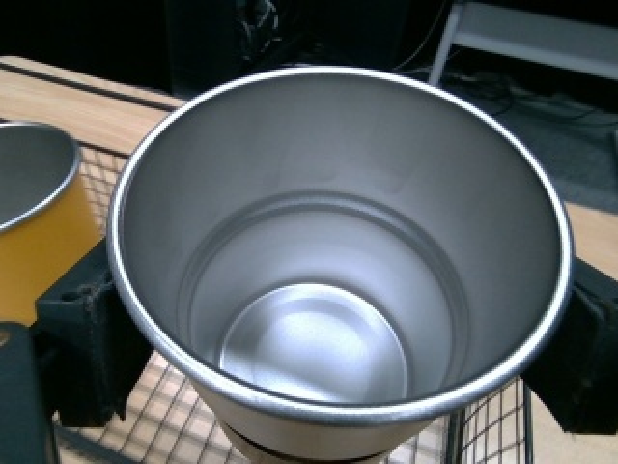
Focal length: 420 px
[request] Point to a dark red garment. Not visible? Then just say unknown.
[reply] unknown
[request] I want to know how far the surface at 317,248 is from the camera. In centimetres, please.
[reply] 11.8 centimetres
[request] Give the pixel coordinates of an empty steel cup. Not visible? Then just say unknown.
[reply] 340,252
